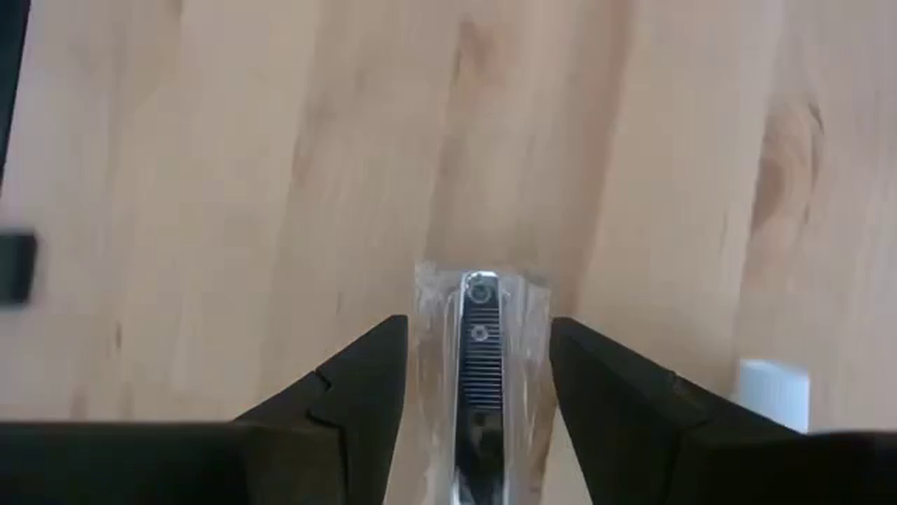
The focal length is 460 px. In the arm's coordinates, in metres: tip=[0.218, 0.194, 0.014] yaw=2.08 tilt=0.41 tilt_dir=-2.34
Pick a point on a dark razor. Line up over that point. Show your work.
Dark razor: at (478, 379)
Spot straight below the gripper: (490, 323)
Offset right in the picture ≈ -0.003 m
Offset up in the picture ≈ -0.016 m
Picture right, in the arm's axes = (cos(yaw), sin(yaw)) = (cos(2.08), sin(2.08)) = (-0.487, 0.873)
Picture up, in the arm's axes = (-sin(yaw), cos(yaw)) = (-0.873, -0.487)
Move = offset right · picture right + offset up · picture up = -0.003 · (-0.487, 0.873) + (-0.016) · (-0.873, -0.487) = (0.015, 0.005) m
New position = tip + move = (0.218, 0.194) + (0.015, 0.005) = (0.233, 0.199) m
Distance to move = √(0.015² + 0.005²) = 0.016 m
Lined up to begin with (within 0.02 m)? 0.016 < 0.02, so yes
